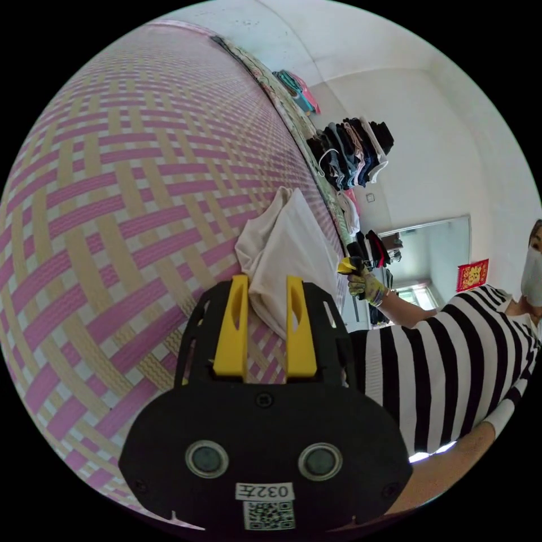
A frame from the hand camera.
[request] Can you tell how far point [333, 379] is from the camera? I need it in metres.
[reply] 0.057 metres
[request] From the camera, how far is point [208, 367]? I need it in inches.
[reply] 2.4 inches
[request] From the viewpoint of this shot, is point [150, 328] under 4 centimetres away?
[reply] no
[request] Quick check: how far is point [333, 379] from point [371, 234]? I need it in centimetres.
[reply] 261.0 centimetres
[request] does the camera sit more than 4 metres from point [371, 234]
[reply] no
